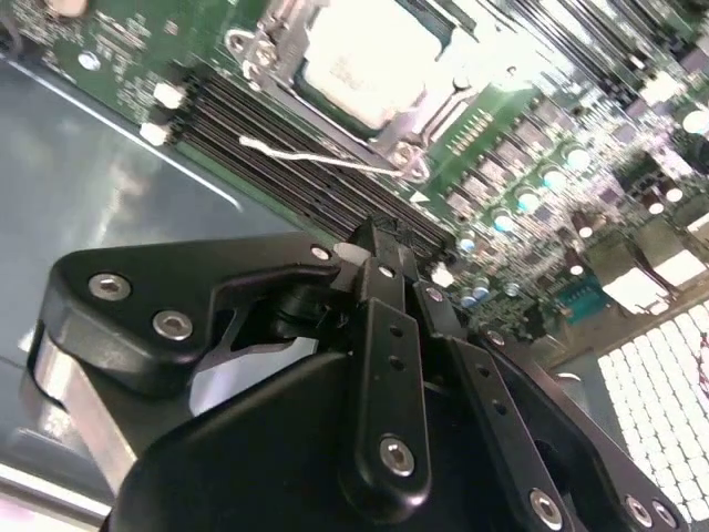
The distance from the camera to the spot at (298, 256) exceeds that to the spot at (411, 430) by 36 millimeters.
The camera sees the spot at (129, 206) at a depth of 215 millimeters.
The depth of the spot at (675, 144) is 177 millimeters.
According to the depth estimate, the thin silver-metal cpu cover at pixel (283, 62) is 173 millimeters from the camera.
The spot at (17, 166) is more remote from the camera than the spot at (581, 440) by 125 millimeters.
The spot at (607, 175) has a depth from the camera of 189 millimeters.
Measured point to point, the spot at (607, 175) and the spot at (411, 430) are 170 millimeters apart.
